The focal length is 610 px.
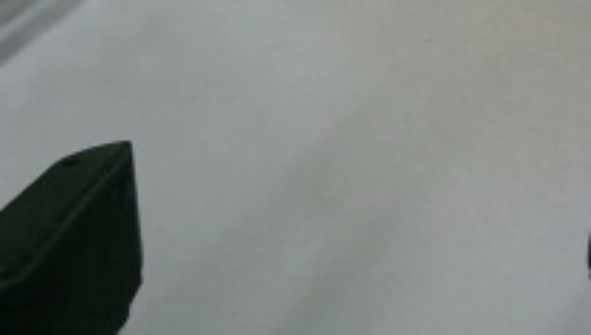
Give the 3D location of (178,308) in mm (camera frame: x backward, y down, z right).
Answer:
(-180, 40, -33)

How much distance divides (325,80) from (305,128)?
0.019 meters

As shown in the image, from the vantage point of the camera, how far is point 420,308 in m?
0.182

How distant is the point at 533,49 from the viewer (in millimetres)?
213

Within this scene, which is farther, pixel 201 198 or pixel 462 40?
pixel 462 40

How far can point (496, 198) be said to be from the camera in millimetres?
194

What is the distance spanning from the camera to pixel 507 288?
0.603 ft

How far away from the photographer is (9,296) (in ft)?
0.212

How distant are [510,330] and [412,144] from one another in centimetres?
6.4

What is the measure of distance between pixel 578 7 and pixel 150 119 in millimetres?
160

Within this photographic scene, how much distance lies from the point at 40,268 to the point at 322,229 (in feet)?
0.413

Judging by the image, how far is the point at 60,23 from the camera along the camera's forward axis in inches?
8.36

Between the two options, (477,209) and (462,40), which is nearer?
(477,209)

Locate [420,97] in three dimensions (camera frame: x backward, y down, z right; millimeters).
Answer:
(-206, -24, 43)

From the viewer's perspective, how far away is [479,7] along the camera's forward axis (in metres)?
0.219

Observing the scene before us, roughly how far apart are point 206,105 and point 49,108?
0.167 ft

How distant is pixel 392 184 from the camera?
0.195 metres

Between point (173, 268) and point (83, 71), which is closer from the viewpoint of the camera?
point (173, 268)

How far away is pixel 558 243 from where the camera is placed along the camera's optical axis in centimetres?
18.9

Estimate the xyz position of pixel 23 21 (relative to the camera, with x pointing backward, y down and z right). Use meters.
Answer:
(-0.212, -0.051, -0.094)
